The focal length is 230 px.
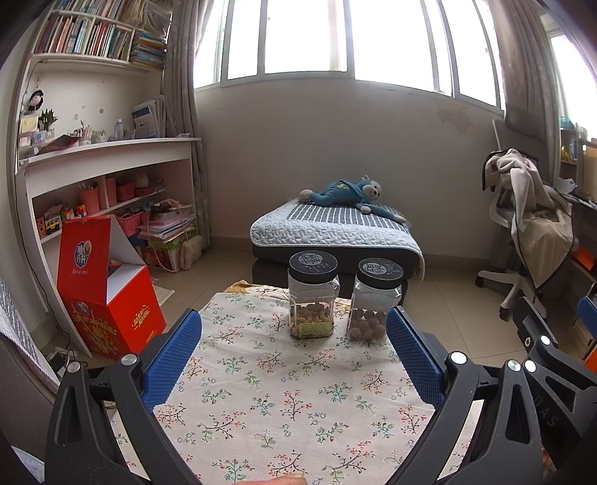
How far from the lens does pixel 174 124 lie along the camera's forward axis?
1.080m

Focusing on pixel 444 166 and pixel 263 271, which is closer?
pixel 263 271

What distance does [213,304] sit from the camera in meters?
0.553

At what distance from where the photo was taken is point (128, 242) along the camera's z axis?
1.948ft

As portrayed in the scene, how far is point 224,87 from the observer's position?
1.087 metres

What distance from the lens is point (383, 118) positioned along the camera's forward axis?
3.330 ft

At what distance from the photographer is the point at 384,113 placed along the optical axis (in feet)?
3.296

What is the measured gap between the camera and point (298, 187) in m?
1.253

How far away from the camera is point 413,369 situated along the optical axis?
74mm

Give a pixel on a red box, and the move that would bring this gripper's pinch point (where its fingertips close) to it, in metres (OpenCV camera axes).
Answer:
(108,295), offset (-0.549, 0.108, 0.379)

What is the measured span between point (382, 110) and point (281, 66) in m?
0.623

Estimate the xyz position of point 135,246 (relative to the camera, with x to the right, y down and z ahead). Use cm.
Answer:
(-92.8, -0.5, 112.2)

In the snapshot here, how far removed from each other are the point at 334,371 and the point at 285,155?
1.105 m

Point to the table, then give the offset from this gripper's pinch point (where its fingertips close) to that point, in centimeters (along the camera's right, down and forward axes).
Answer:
[291, 403], offset (-0.4, 22.0, 18.3)

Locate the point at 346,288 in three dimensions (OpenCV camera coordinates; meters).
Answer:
(0.174, 0.135, 0.741)

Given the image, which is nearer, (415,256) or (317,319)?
(317,319)

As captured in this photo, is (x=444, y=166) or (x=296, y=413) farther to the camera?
(x=444, y=166)

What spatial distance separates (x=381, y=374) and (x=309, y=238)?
1.503 ft

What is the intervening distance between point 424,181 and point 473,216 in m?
0.418
